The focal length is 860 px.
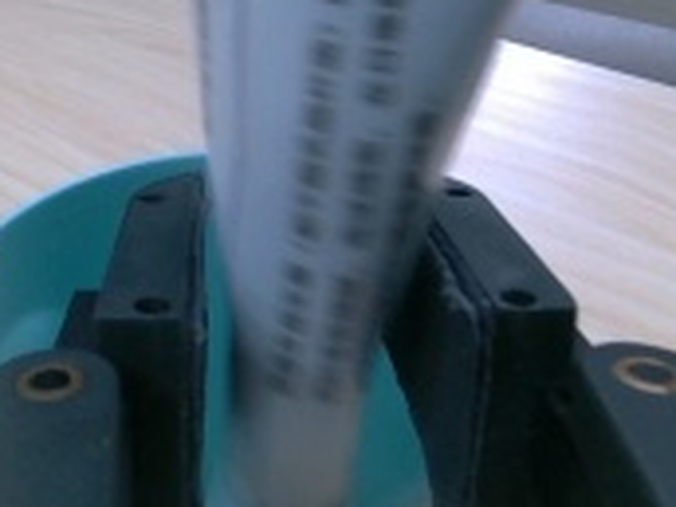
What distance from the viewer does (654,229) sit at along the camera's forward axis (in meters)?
0.311

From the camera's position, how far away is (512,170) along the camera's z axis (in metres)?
0.339

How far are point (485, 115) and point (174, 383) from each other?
321 mm

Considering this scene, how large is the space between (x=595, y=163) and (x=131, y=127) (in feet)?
0.628

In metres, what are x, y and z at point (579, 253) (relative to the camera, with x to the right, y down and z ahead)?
(0.079, -0.001, 0.298)

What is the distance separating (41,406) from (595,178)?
298 millimetres

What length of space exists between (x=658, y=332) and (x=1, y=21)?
1.239ft

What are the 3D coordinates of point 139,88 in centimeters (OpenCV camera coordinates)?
(-9.5, -7.9, 39.5)

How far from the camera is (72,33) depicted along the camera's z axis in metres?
0.447

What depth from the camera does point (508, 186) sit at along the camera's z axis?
33.0cm

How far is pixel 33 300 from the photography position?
15.5 centimetres

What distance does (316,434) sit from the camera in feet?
0.293

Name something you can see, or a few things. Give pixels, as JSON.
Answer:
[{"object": "printed packet", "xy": [355, 56]}]

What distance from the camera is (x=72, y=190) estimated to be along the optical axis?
0.155 meters

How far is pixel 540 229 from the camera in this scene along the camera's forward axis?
309 millimetres
